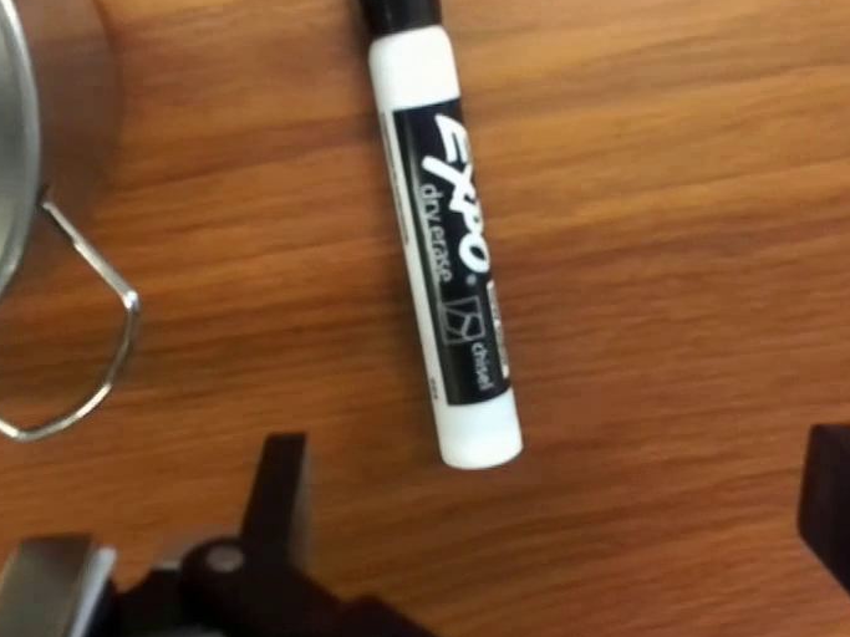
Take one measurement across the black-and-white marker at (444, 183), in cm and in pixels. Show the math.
Physical size ~ 1.7 cm
Edges: (393, 192), (474, 178)
Size in pixels = sqrt((474 - 393)**2 + (192 - 178)**2) = 82 px
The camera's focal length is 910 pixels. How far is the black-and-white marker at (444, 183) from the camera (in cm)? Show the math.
Depth = focal length * physical size / size in pixels = 910 * 1.7 / 82 = 18.9 cm
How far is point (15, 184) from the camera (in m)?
0.199
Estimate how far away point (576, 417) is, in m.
0.222
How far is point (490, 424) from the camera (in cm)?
20.8
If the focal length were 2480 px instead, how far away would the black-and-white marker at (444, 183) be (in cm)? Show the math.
Depth = focal length * physical size / size in pixels = 2480 * 1.7 / 82 = 51.4 cm
